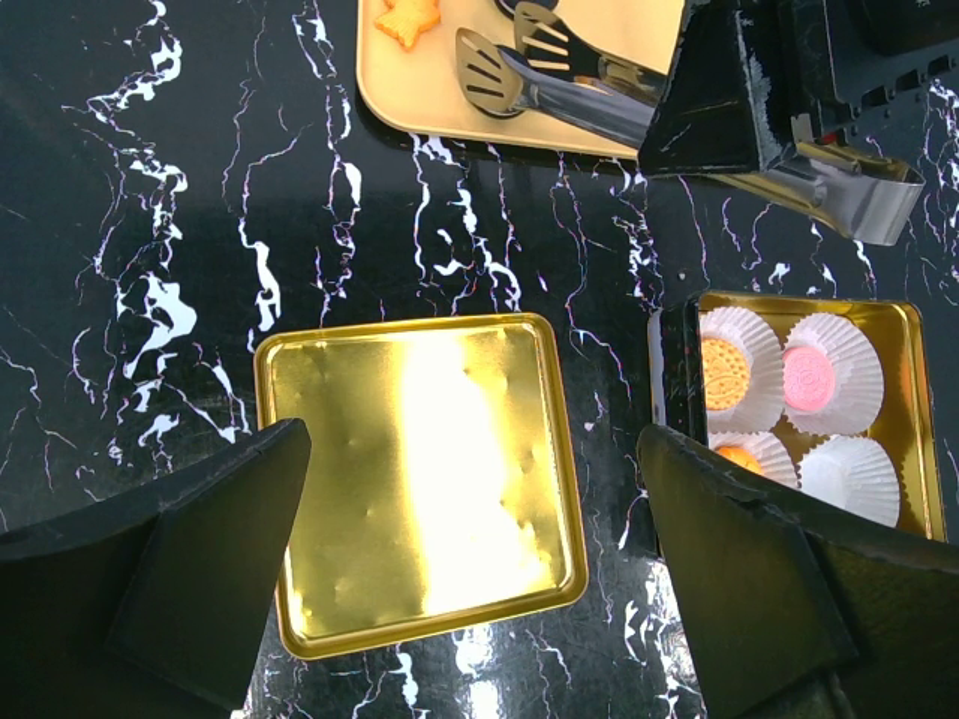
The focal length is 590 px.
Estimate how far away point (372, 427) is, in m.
0.34
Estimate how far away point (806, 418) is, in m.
0.39
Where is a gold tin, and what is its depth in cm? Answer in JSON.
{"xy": [914, 420], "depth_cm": 37.7}
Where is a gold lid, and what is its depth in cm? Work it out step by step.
Location: (420, 480)
Edges: (402, 323), (437, 632)
Span in pixels = √((437 - 402)² + (632 - 323)²) = 311 px
Real span ≈ 17.9 cm
Distance from the camera = focal length · real span / span in pixels = 590 · 17.9 / 311 = 34.0 cm
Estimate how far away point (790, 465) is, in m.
0.37
